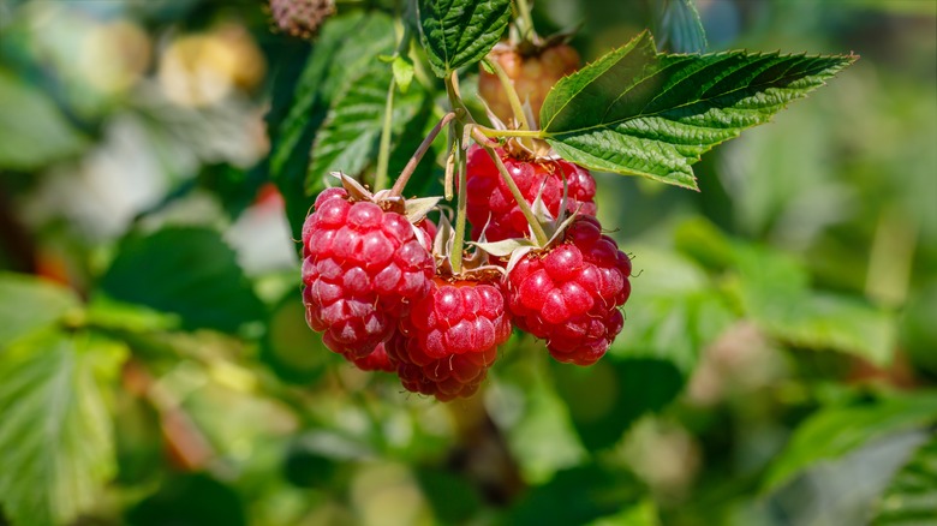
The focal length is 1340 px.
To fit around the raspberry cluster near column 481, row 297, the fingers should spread 0.046 m.
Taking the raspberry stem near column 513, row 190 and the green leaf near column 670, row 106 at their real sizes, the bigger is the green leaf.
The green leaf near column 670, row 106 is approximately 0.023 m in width.
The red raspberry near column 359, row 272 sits 0.192 m from the camera.
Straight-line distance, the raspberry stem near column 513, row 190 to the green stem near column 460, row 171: 0.008 m.
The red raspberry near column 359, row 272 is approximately 0.019 m in width.
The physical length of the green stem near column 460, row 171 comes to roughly 0.030 m.
